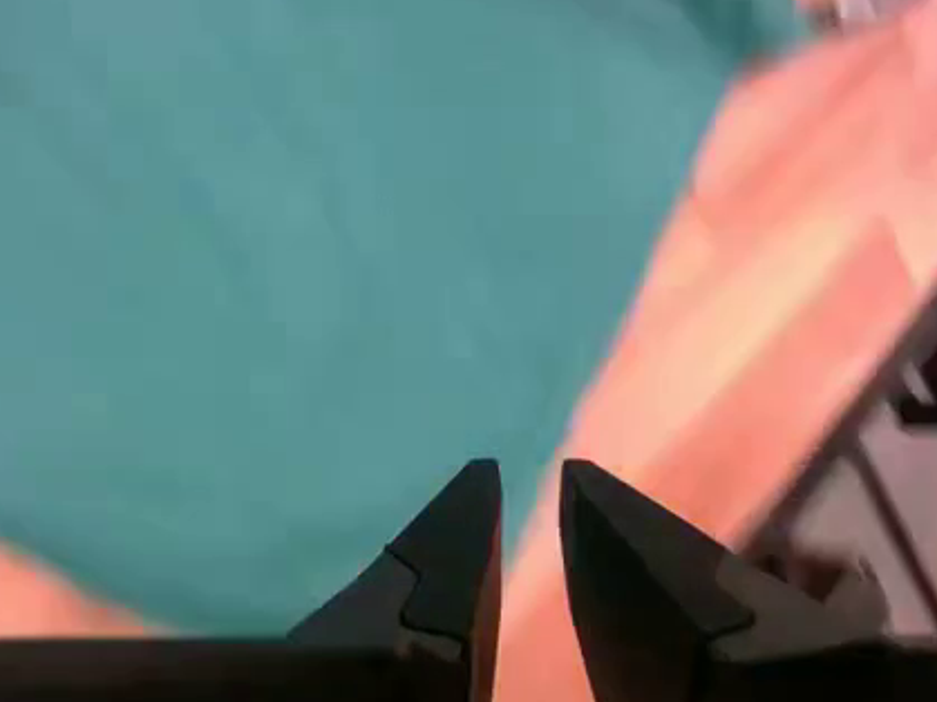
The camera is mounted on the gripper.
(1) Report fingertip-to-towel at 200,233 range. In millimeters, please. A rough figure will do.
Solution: 147 mm away.
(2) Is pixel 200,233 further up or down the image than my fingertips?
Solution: Pixel 200,233 is further up in the image.
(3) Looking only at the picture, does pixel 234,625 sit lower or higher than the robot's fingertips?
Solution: Pixel 234,625 is lower in the picture.
